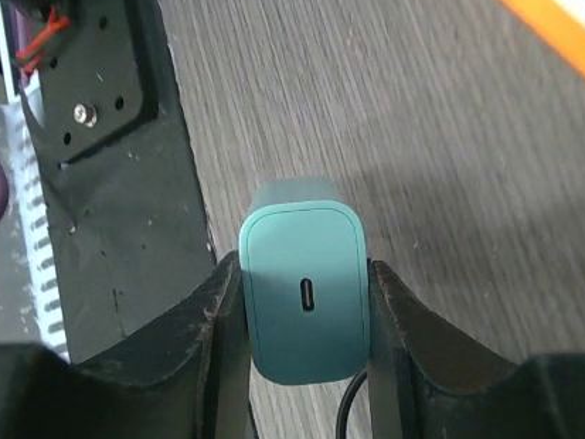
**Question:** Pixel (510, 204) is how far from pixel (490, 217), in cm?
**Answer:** About 0.7 cm apart.

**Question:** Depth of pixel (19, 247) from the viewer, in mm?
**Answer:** The depth is 308 mm.

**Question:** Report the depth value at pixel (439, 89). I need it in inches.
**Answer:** 6.7 in, roughly.

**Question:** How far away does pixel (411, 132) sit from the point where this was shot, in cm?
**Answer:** It's 17.5 cm away.

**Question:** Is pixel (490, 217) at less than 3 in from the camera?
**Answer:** No

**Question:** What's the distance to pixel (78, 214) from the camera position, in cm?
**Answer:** 27.6 cm from the camera.

